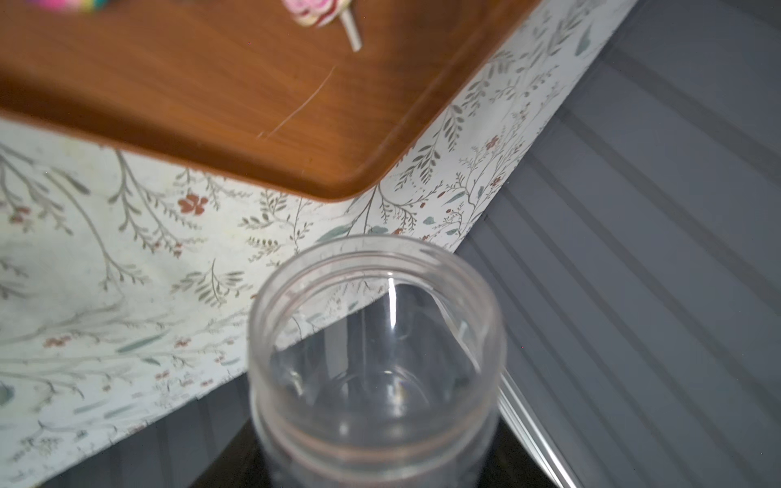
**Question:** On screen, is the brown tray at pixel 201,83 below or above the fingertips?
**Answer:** The brown tray at pixel 201,83 appears above the fingertips in the image.

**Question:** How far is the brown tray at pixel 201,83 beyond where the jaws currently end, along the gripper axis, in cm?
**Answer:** 5.1 centimeters along the approach axis.

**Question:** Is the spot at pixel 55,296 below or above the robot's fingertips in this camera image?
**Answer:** The spot at pixel 55,296 appears above the robot's fingertips in the camera image.

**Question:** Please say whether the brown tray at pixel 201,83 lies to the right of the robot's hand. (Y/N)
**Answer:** N

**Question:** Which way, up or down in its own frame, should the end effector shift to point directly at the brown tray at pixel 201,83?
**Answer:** The gripper should go up.

